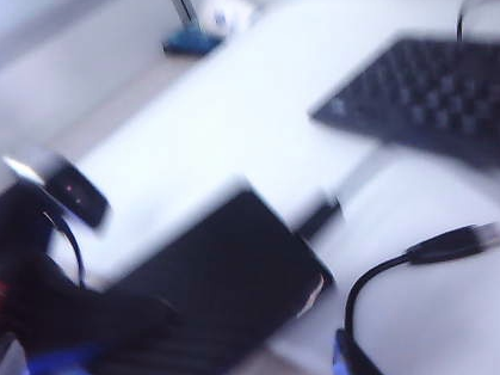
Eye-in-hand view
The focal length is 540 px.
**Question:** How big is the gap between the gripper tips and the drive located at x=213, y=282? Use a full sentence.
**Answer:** Measured from the fingertips, the drive located at x=213, y=282 is 15.7 cm away.

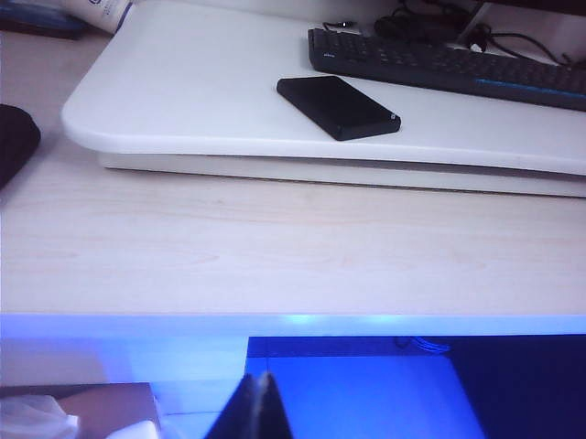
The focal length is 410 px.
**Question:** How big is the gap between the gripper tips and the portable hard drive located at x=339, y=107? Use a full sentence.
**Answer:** Measured from the fingertips, the portable hard drive located at x=339, y=107 is 35.3 cm away.

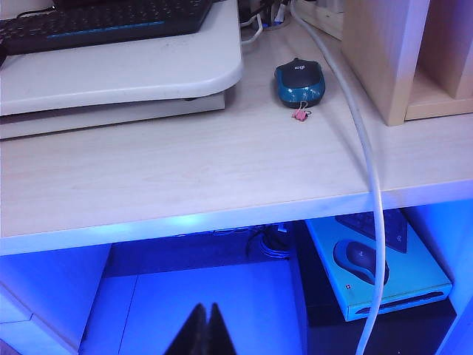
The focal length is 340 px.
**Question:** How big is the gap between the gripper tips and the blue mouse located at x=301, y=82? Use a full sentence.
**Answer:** Measured from the fingertips, the blue mouse located at x=301, y=82 is 32.8 cm away.

